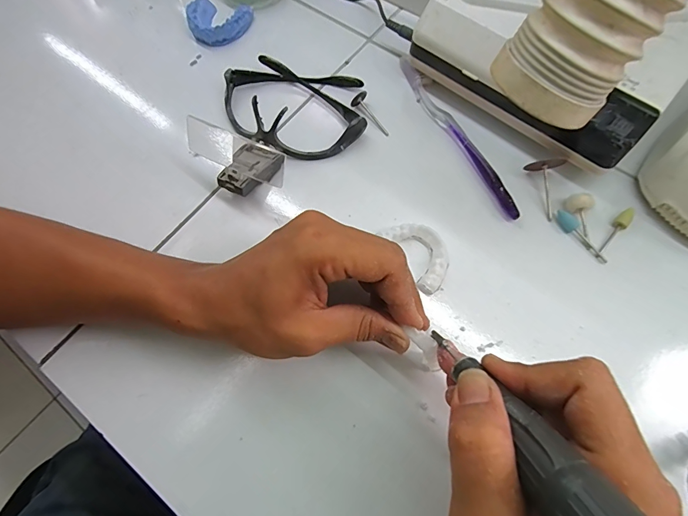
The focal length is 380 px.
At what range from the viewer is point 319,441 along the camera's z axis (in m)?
0.252

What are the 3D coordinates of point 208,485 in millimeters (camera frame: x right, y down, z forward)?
(-86, 145, 244)

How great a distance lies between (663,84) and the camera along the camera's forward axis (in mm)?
265

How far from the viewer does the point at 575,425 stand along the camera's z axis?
0.155m

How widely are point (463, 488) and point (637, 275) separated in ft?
0.760

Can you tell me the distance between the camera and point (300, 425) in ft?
0.840

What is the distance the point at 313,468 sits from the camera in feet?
0.811

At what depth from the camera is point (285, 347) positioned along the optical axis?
22.0cm

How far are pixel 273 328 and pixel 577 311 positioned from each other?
21.8 centimetres

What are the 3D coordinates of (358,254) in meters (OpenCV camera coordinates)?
(0.008, -0.002, 0.208)

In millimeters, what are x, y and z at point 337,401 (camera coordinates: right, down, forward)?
(-4, 98, 260)

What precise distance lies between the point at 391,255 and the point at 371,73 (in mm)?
238

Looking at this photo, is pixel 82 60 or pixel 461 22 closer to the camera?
pixel 461 22

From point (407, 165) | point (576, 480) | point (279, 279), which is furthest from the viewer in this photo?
point (407, 165)

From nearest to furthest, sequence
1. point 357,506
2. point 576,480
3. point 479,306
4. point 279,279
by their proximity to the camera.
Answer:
point 576,480
point 279,279
point 357,506
point 479,306

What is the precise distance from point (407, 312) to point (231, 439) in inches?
5.74

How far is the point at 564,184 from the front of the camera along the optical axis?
314 mm

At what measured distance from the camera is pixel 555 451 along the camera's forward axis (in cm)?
14.3

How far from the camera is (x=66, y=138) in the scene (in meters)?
0.684

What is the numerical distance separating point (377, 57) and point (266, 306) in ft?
0.949

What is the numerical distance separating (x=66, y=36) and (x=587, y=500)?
746 millimetres

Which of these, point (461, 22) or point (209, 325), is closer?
point (209, 325)

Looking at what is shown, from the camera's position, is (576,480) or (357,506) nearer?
(576,480)
